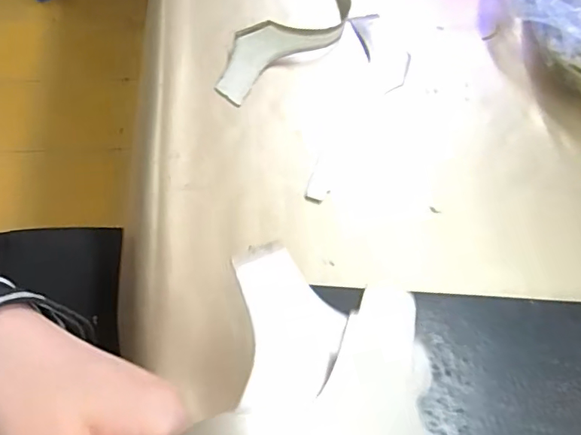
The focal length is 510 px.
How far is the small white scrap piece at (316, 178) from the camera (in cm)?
40.1
